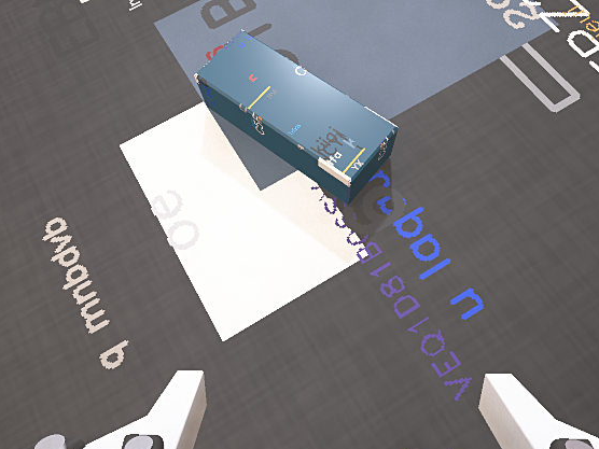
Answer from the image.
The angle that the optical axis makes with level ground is 67°.
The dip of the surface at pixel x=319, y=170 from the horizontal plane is 90°.
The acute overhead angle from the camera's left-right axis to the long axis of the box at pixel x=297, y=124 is 39°.
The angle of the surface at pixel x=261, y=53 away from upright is 90°.
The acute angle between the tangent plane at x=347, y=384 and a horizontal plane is 0°.
